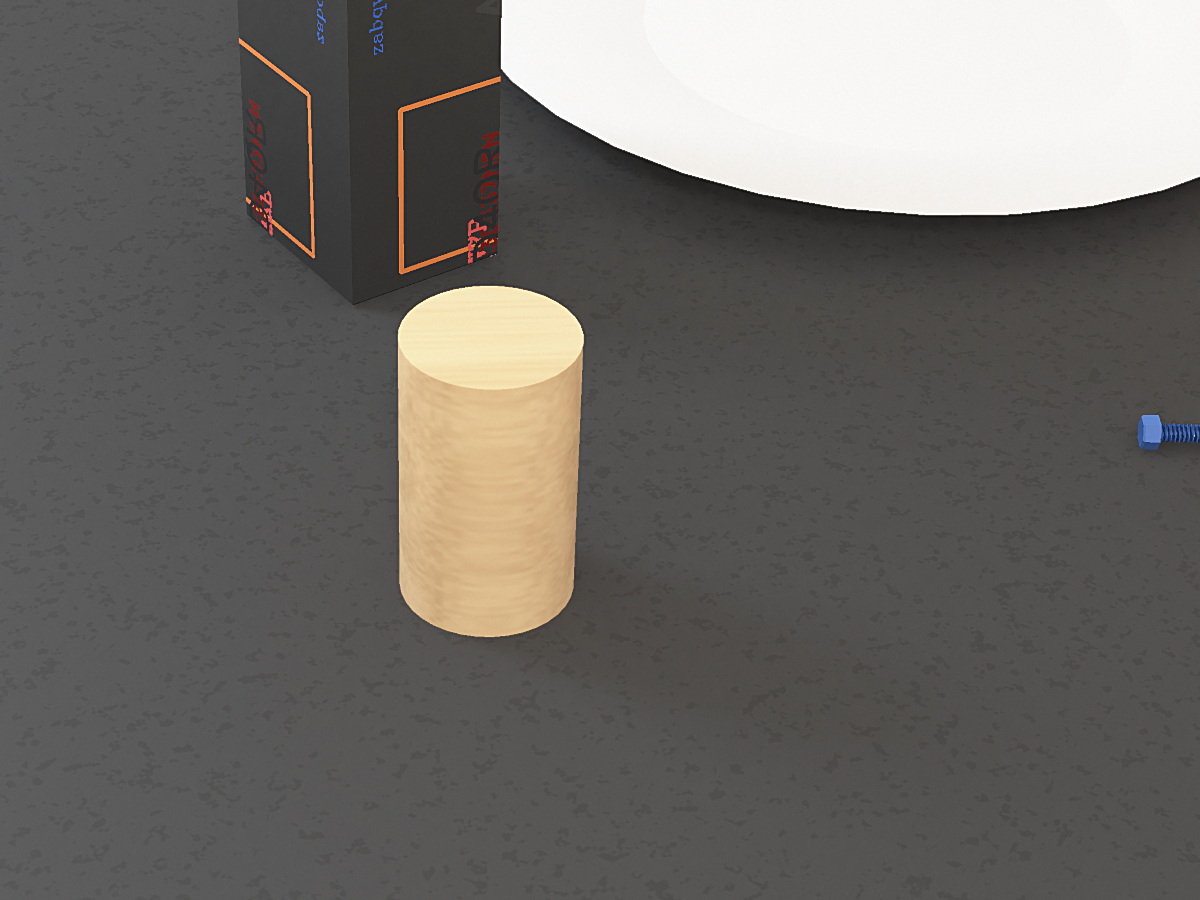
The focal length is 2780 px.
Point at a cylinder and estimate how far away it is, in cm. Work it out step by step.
Location: (488, 458)
Opposite edges: (490, 286), (490, 636)
Size in pixels = 636 - 286 = 350 px
Physical size ≈ 6.6 cm
Distance = focal length · physical size / size in pixels = 2780 · 6.6 / 350 = 52.4 cm
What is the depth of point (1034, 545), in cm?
55.2
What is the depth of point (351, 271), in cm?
60.6
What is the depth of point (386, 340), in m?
0.602
